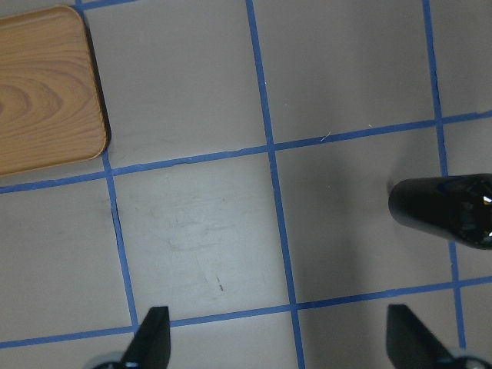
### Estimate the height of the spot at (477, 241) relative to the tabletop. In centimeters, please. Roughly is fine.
19

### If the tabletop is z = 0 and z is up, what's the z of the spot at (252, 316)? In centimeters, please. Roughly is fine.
0

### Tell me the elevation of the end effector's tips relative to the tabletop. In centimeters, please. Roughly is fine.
36

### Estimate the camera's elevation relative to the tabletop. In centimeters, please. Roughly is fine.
52

